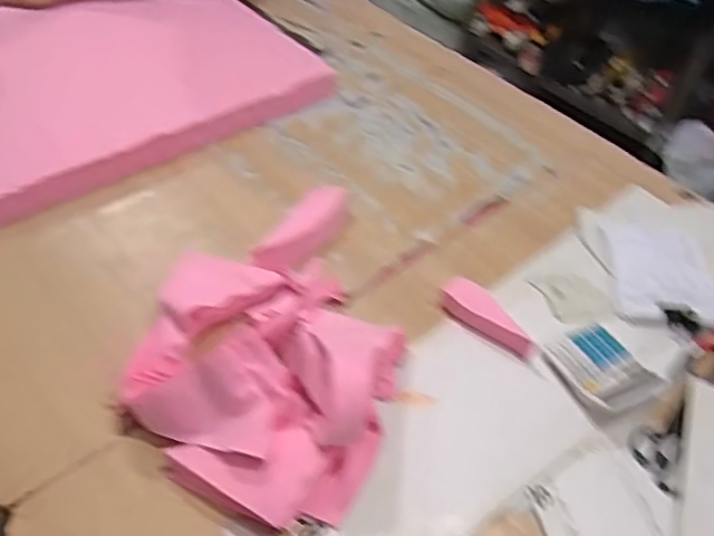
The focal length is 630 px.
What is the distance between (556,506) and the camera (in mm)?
775

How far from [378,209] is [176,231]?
1.156 ft

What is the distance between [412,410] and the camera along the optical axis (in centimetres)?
84.2

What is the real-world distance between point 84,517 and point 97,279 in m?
0.409

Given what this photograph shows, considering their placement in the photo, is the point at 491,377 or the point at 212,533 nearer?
the point at 212,533

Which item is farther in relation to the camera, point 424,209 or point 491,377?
point 424,209

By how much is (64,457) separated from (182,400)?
0.649 ft

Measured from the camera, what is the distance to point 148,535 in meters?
0.738

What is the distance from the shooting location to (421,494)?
2.540 feet

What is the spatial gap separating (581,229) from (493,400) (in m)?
0.420

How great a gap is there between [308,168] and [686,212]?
0.725 metres

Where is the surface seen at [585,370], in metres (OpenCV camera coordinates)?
(0.329, 0.147, 0.895)

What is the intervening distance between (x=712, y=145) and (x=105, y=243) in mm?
2138

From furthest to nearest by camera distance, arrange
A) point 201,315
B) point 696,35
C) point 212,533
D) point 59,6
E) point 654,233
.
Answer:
point 696,35 > point 59,6 > point 654,233 > point 201,315 > point 212,533

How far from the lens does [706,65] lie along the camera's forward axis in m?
2.183

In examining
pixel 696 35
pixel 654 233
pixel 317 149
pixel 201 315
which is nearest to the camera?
pixel 201 315

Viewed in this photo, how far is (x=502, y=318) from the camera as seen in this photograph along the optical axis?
0.927 metres

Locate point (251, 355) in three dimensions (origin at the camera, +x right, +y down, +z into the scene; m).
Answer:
(-0.130, 0.109, 0.795)

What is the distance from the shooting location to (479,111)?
1411 millimetres

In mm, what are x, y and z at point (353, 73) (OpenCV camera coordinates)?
(-8, -439, 1430)

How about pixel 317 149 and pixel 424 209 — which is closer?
pixel 424 209

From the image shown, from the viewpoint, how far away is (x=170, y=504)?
75.9 centimetres

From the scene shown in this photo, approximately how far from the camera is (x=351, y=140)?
127.9 cm
